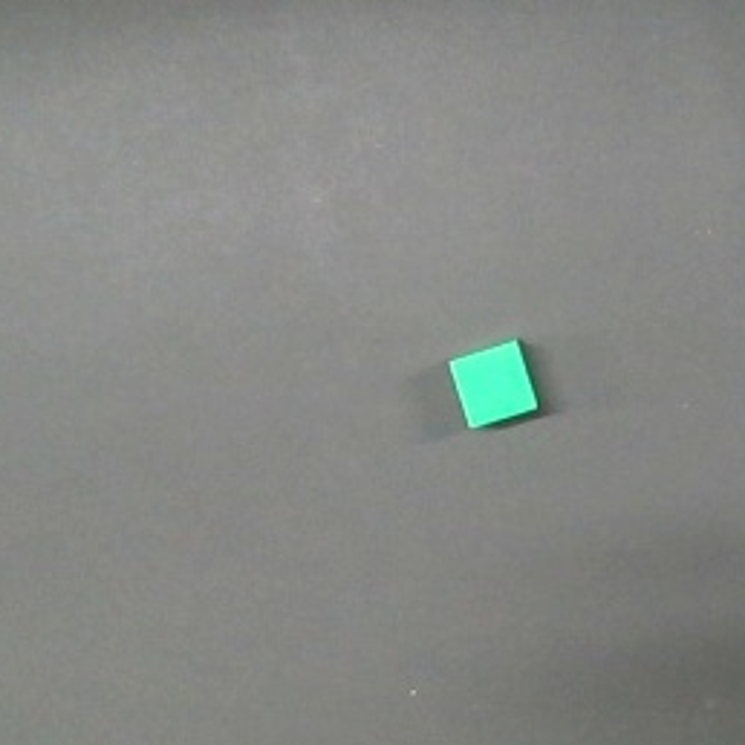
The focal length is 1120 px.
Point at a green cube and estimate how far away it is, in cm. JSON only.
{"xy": [495, 388], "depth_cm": 55.6}
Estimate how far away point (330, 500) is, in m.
0.591
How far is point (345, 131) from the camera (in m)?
0.573
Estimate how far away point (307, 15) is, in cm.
56.8
